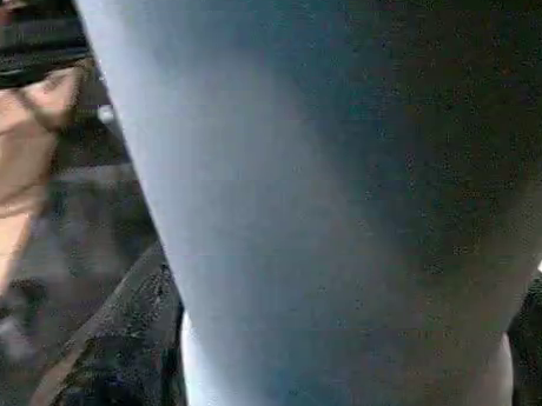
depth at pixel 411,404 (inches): 2.5
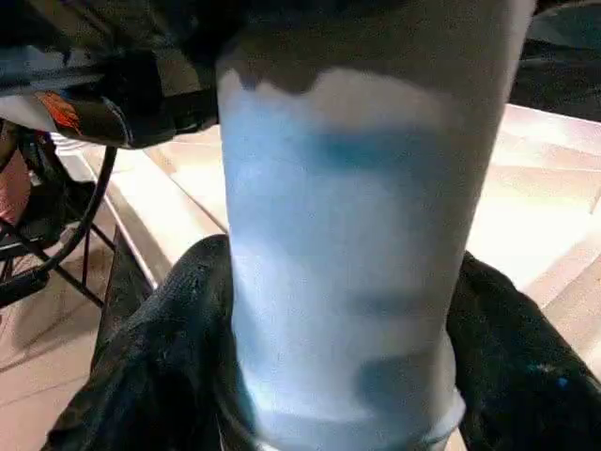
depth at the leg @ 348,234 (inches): 2.3
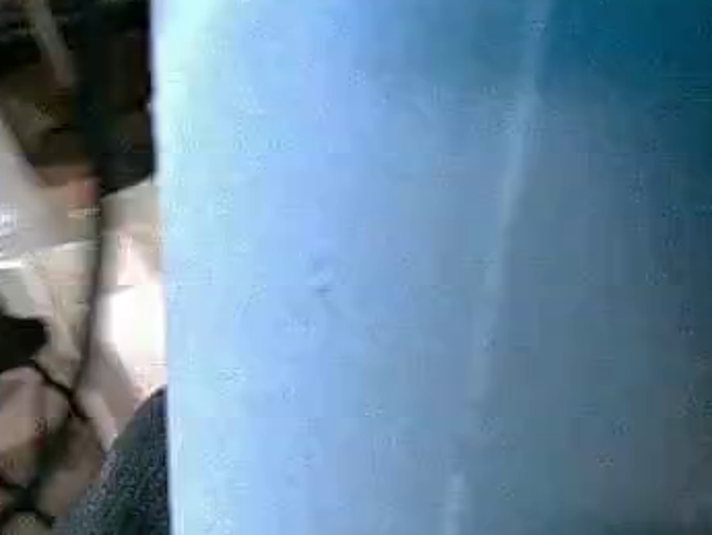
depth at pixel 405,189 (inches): 1.9
